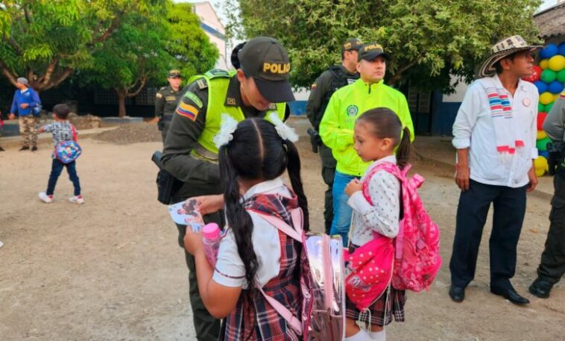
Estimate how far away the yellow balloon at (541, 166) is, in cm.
777.3
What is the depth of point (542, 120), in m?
7.898
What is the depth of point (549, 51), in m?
7.938
